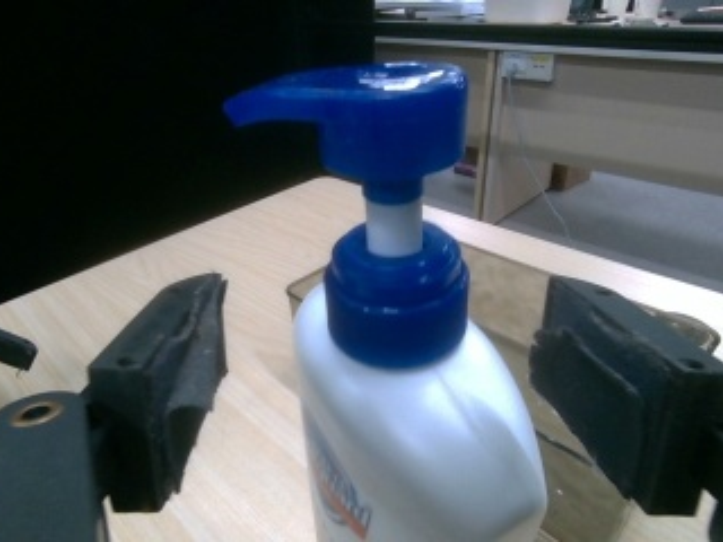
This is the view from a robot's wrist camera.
Query: Between the bottle at pixel (412,441) and pixel (475,109), which is further from where the shot was taken?
Result: Pixel (475,109)
Query: Between pixel (525,455) and pixel (227,500), which is further from where the shot was taken?
Result: Pixel (227,500)
Query: Between pixel (35,143) and pixel (441,93), which is further from where the shot was taken?
Result: Pixel (35,143)
Query: Between pixel (588,376) and pixel (254,371), which is further from where the shot was taken?
Result: Pixel (254,371)
Query: Pixel (525,455) from pixel (35,143), distance in cm?
Result: ~134.3 cm
Query: Not the pixel distance, the real one: how far is pixel (227,500) from the bottle at pixel (412,441) in cm?
Result: ~25.3 cm
